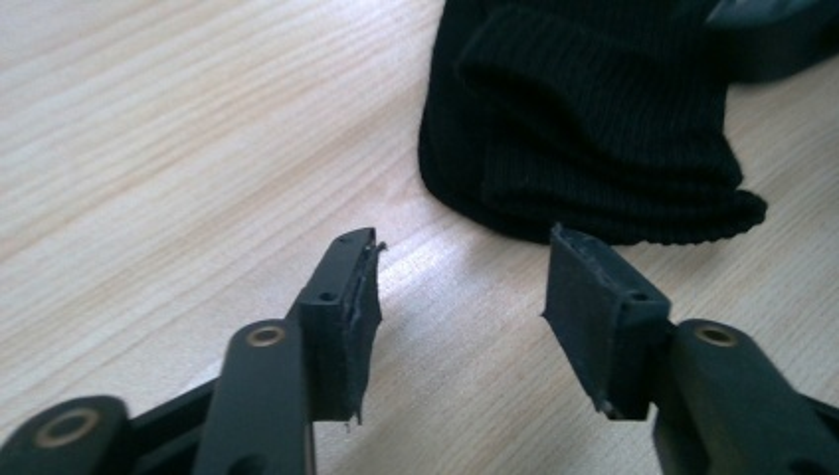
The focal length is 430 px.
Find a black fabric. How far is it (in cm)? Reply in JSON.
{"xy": [572, 137], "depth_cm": 12.0}
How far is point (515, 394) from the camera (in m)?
0.12
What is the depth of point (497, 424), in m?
0.11
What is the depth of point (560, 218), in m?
0.12
